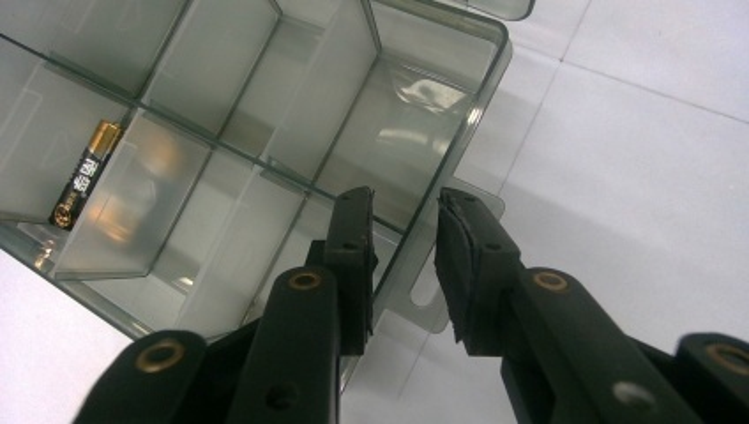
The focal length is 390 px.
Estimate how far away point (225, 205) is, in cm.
15.9
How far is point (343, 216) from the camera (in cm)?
8.6
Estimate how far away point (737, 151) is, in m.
0.127
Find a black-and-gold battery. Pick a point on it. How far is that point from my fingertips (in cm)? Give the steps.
Where the fingertips would meet: pixel (404, 234), depth ≈ 11.2 cm
Black-and-gold battery: pixel (78, 188), depth ≈ 15.7 cm
Ahead = object depth - fingertip depth = 15.7 - 11.2 = 4.5 cm
Right of the fingertips ≈ -13.0 cm
Down from the fingertips ≈ -1.6 cm
Straight-line distance = √(ahead² + right² + down²) = √(4.5² + (-13.0)² + (-1.6)²) = 13.8 cm
